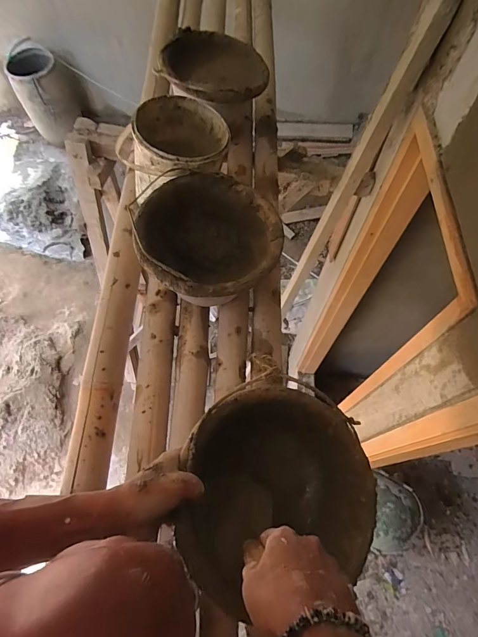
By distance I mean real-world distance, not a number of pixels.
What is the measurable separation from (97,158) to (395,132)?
0.87 metres

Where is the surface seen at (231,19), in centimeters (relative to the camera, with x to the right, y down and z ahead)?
(-3.4, -129.4, 153.9)

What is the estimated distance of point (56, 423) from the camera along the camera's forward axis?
2558 mm

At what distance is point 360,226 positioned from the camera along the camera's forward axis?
122.6 centimetres

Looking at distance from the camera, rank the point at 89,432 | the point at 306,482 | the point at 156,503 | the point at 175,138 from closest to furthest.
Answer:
1. the point at 156,503
2. the point at 306,482
3. the point at 89,432
4. the point at 175,138

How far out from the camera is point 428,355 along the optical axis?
2.217 feet

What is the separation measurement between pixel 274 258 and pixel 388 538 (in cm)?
198.3

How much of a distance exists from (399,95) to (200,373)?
0.78 m

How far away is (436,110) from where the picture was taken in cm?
75.0

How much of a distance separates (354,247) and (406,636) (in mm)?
2358

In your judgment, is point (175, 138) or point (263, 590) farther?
point (175, 138)

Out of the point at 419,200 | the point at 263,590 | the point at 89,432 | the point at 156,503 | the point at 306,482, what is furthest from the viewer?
the point at 419,200

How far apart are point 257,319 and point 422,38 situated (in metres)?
0.67

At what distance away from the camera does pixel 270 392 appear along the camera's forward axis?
18.27 inches

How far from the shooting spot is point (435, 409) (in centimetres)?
64.7

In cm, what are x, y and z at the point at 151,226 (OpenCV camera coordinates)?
(-17.2, -18.2, 70.4)

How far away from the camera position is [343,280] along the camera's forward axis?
1.40 metres

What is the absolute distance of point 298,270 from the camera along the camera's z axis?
139.2 cm

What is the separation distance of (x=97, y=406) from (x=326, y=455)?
1.305ft

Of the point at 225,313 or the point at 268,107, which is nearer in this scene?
the point at 225,313

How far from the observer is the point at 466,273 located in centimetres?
59.1

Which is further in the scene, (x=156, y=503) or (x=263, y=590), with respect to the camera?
(x=156, y=503)

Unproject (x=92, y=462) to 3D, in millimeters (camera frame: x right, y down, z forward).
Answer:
(-242, 238, 588)
